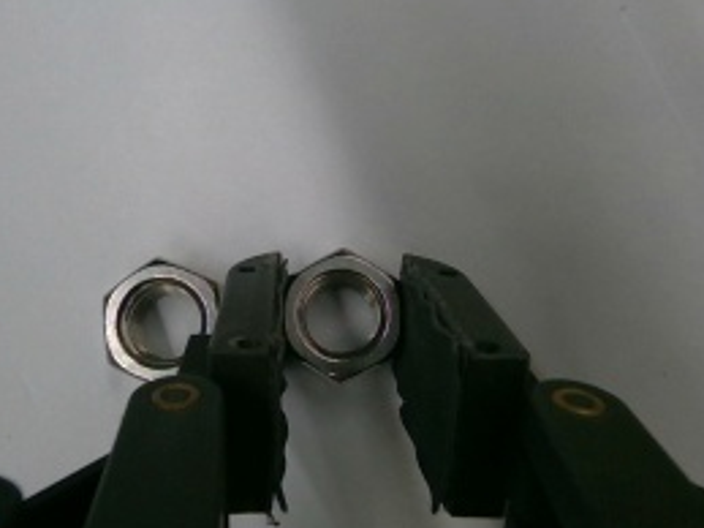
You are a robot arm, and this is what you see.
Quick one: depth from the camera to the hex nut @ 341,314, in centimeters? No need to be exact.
Around 9 cm.
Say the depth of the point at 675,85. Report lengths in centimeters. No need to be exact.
Depth: 13 cm.
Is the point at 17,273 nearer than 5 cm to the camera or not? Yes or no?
no
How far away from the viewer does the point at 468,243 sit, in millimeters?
That's 119 mm.
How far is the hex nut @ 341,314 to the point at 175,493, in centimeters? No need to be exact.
About 5 cm apart.
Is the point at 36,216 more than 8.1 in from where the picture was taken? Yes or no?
no
